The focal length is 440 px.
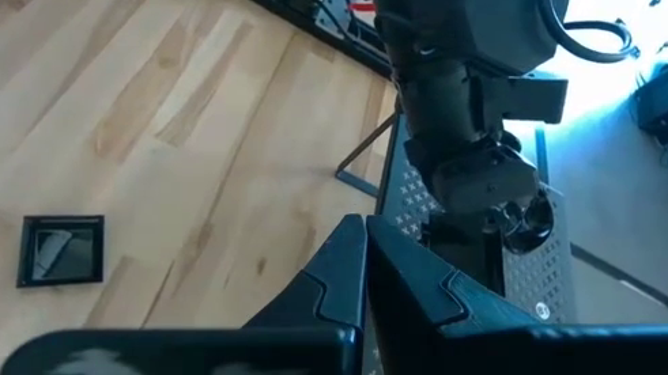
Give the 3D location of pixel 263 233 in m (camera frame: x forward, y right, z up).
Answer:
(0.489, -0.077, -0.049)

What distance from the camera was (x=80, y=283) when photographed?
0.381 m

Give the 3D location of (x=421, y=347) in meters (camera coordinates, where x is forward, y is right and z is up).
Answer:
(0.066, 0.013, -0.023)

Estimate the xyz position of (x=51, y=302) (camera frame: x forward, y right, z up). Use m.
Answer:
(0.372, -0.236, -0.096)

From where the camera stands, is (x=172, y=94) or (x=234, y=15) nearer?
(x=172, y=94)

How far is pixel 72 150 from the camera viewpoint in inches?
17.01

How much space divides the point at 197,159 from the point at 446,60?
311mm

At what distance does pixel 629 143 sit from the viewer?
3.004 metres

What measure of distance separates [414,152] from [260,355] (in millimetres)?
293

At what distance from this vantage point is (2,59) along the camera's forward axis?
437 millimetres

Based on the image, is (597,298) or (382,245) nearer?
(382,245)

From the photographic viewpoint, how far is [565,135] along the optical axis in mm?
2676

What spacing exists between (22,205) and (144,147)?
123mm

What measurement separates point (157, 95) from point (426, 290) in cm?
49.8

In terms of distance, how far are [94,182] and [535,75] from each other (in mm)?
401

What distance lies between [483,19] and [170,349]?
8.68 inches

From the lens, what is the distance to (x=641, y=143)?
3.087m

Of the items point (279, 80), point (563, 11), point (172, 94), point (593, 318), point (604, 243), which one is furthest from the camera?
point (604, 243)

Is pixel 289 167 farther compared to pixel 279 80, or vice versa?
pixel 279 80

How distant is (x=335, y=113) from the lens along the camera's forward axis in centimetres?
61.6

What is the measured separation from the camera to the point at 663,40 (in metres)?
3.695

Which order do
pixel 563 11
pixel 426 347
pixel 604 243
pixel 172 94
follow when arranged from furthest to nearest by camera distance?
1. pixel 604 243
2. pixel 172 94
3. pixel 563 11
4. pixel 426 347

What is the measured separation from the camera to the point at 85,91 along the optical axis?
0.463 metres
